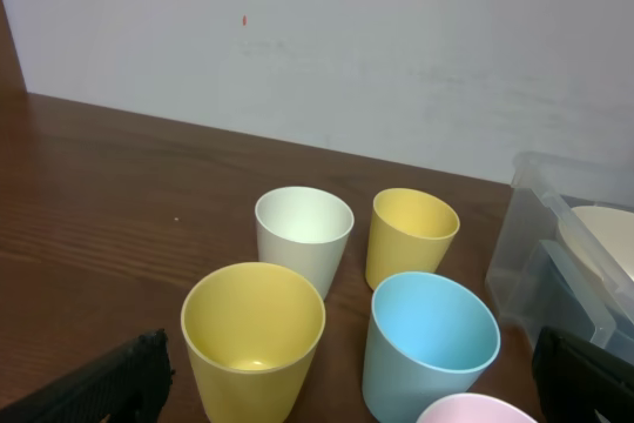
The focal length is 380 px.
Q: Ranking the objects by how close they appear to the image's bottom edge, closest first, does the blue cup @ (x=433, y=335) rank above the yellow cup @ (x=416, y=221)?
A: yes
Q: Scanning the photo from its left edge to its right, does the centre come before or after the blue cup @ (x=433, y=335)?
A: before
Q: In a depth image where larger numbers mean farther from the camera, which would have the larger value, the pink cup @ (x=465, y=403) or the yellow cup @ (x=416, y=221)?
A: the yellow cup
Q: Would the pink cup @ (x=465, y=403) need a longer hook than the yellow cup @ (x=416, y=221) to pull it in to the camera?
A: no
